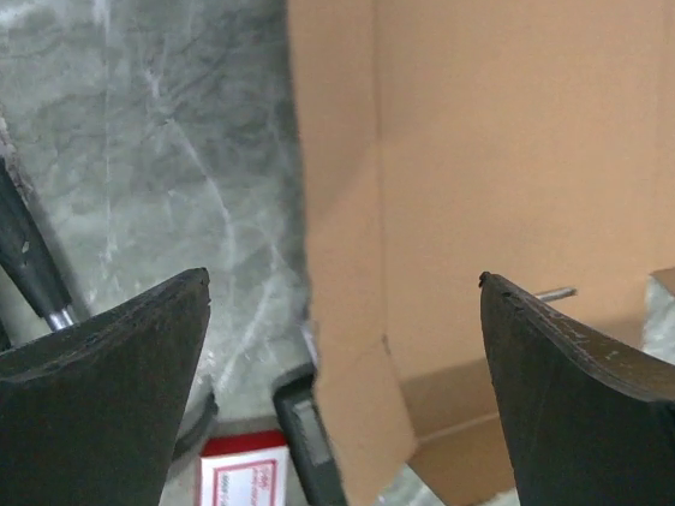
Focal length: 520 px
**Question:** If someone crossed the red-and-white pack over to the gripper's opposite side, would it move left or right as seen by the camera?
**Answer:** right

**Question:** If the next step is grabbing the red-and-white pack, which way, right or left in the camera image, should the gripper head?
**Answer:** left

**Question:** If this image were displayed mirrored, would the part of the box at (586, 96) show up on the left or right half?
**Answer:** left

